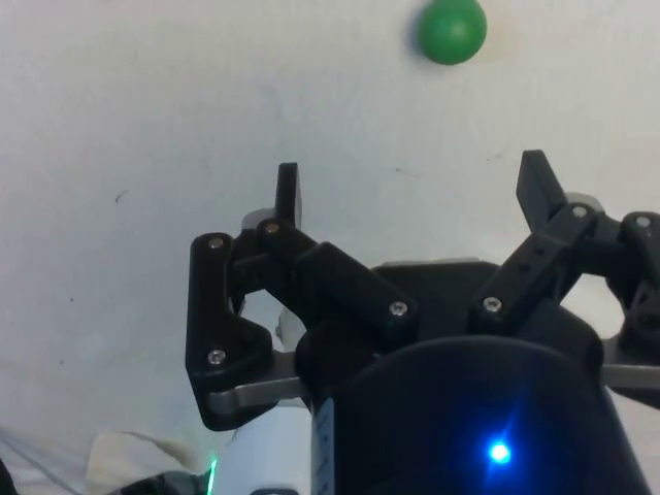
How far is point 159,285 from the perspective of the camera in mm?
569

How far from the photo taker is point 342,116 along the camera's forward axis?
18.39 inches

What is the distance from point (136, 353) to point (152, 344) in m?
0.021

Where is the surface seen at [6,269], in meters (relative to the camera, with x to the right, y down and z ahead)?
(-0.290, 0.010, 0.565)

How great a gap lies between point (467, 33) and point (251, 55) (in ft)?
0.493

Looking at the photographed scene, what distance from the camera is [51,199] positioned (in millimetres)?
520

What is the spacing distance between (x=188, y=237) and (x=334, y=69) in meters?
0.194

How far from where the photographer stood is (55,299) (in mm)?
583

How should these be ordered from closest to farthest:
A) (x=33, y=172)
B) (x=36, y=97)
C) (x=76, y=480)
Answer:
(x=36, y=97) → (x=33, y=172) → (x=76, y=480)

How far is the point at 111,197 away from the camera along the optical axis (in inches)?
20.34

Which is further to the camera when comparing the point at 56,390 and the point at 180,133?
the point at 56,390

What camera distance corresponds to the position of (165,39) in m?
0.439

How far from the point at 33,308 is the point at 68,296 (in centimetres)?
4.0

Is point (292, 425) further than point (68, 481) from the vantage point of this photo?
No

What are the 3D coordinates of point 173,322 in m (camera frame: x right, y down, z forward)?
(-0.150, 0.061, 0.596)

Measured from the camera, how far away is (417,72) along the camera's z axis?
1.465ft

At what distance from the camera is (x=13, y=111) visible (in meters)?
0.476

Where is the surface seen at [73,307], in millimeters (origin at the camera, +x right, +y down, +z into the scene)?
(-240, 46, 589)

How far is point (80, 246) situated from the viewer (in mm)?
547

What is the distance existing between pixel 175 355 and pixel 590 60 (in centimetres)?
44.6

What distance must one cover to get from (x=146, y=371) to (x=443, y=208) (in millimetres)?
342

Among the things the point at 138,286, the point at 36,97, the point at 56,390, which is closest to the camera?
the point at 36,97

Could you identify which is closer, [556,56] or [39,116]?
[556,56]
